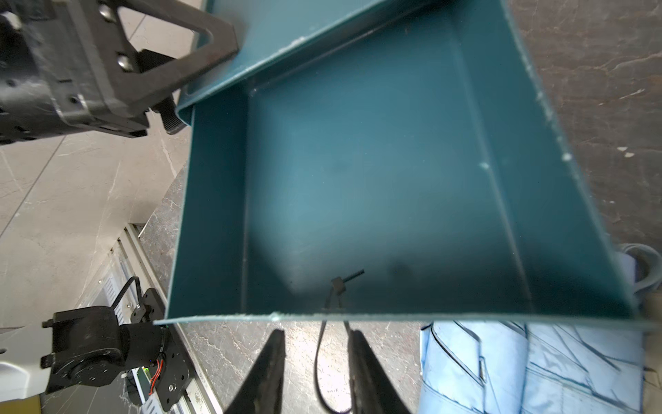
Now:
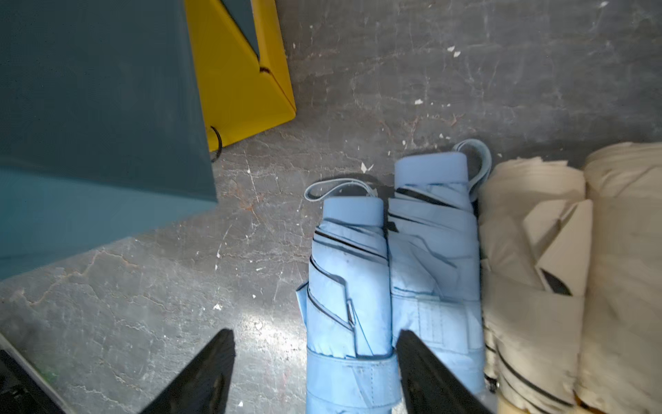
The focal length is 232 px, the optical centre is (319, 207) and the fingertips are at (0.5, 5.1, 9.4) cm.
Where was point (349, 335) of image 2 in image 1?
[479, 390]
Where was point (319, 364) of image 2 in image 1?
[442, 404]
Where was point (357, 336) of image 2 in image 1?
[486, 393]
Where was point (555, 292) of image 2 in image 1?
out of view
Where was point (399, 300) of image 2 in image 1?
[537, 376]
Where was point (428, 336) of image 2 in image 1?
out of view
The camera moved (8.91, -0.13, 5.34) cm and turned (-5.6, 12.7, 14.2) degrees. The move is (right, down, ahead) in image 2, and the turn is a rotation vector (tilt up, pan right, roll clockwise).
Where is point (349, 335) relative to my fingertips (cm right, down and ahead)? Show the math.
In image 1: (479, 390)
Lens distortion: small
Corrected for the turn = (479, 390) rotated by (5.6, -12.7, -14.2) degrees = (435, 306)
Disparity in x = 435 - 349 = 86 px
Pixels from centre = 435 - 319 = 116 px
Depth = (focal length * move right - pixels from centre * move ahead) / disparity = (232 * 8.91 - 116 * 5.34) / 86 = (2067.12 - 619.44) / 86 = 1447.68 / 86 = 16.8 cm
Right of the camera: about 2.2 cm
Down from the camera: about 8.6 cm
From the fingertips = (right, down, depth) - fingertips = (2.2, 8.6, 16.8) - (0.5, 5.1, 9.4) = (1.7, 3.5, 7.4) cm
If I closed now, would that point be between the fingertips? no
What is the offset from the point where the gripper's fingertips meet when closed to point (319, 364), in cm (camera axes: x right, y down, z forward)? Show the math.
In image 1: (442, 404)
Lens distortion: small
Corrected for the turn = (442, 404) rotated by (5.6, -12.7, -14.2) degrees = (411, 328)
Disparity in x = 411 - 319 = 92 px
Pixels from centre = 411 - 319 = 92 px
Depth = (focal length * move right - pixels from centre * move ahead) / disparity = (232 * 8.91 - 92 * 5.34) / 92 = (2067.12 - 491.28) / 92 = 1575.84 / 92 = 17.1 cm
Right of the camera: about 0.1 cm
Down from the camera: about 10.7 cm
From the fingertips = (right, down, depth) - fingertips = (0.1, 10.7, 17.1) - (0.5, 5.1, 9.4) = (-0.4, 5.6, 7.7) cm
If I closed now, would that point be between the fingertips? no
